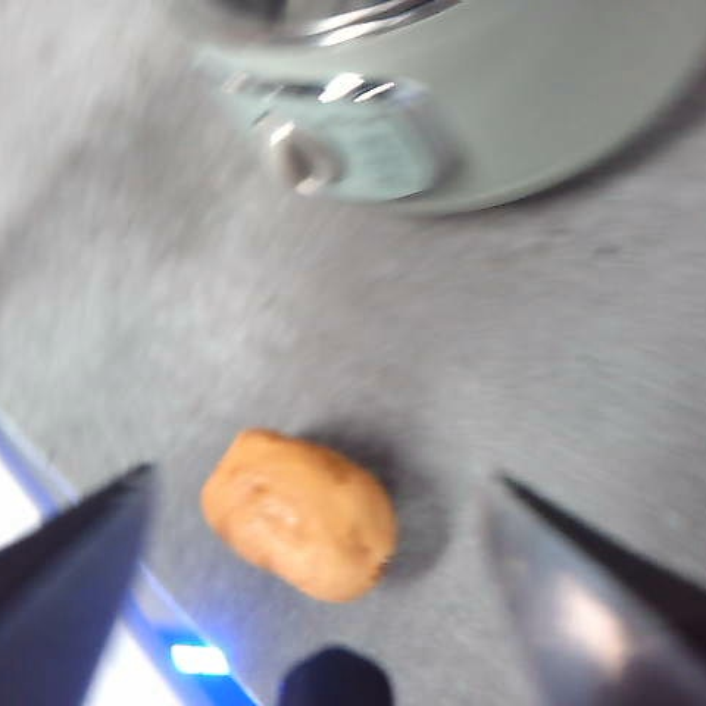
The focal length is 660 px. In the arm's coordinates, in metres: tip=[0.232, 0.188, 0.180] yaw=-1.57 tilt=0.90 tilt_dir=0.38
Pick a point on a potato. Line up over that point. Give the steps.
Potato: pixel (300, 514)
Where the gripper would land: (496, 574)
Gap right in the image ~ -0.067 m
Gap up in the image ~ 0.021 m
Image right, in the arm's axes = (cos(yaw), sin(yaw)) = (cos(-1.57), sin(-1.57)) = (0.001, -1.000)
Image up, in the arm's axes = (-sin(yaw), cos(yaw)) = (1.000, 0.001)
Move = gap right * image right + gap up * image up = -0.067 * (0.001, -1.000) + 0.021 * (1.000, 0.001) = (0.021, 0.067) m
New position = tip + move = (0.232, 0.188) + (0.021, 0.067) = (0.253, 0.255) m
Distance to move = sqrt(0.021**2 + 0.067**2) = 0.070 m
Lined up before the move (within 0.02 m)? 0.070 >= 0.02, so no
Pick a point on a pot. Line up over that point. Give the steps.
Pot: pixel (494, 105)
Where the gripper would land: (496, 574)
Gap right in the image ~ 0.034 m
Gap up in the image ~ 0.153 m
Image right, in the arm's axes = (cos(yaw), sin(yaw)) = (cos(-1.57), sin(-1.57)) = (0.001, -1.000)
Image up, in the arm's axes = (-sin(yaw), cos(yaw)) = (1.000, 0.001)
Move = gap right * image right + gap up * image up = 0.034 * (0.001, -1.000) + 0.153 * (1.000, 0.001) = (0.153, -0.034) m
New position = tip + move = (0.232, 0.188) + (0.153, -0.034) = (0.385, 0.154) m
Distance to move = sqrt(0.153**2 + (-0.034)**2) = 0.157 m
Lined up before the move (within 0.02 m)? 0.157 >= 0.02, so no
